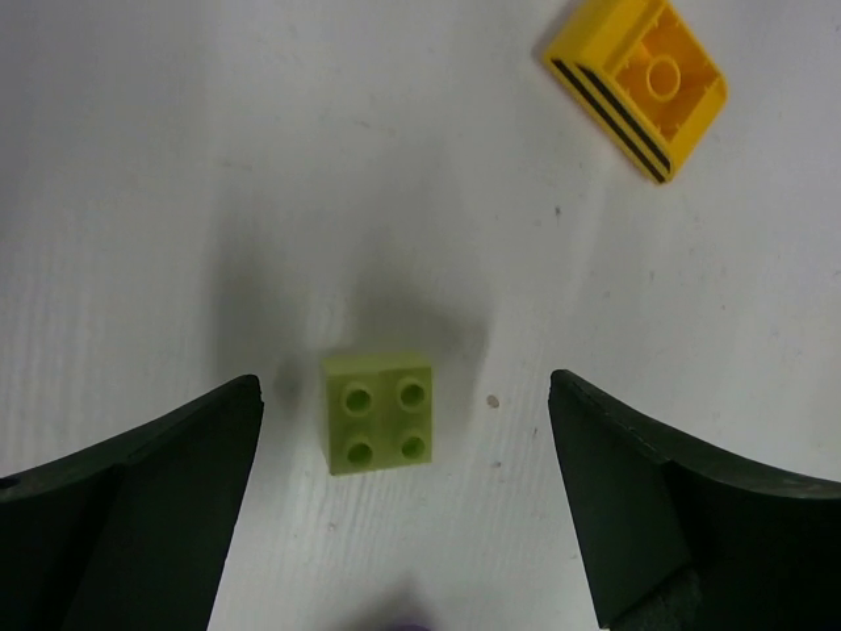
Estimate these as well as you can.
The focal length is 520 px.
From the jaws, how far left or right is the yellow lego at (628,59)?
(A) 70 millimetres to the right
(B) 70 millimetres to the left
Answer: A
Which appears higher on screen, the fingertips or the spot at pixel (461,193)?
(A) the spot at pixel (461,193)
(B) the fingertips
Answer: A
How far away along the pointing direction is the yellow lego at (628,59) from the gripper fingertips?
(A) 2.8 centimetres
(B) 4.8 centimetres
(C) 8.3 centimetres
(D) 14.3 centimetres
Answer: C
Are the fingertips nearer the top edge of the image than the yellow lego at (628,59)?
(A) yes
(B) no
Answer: B
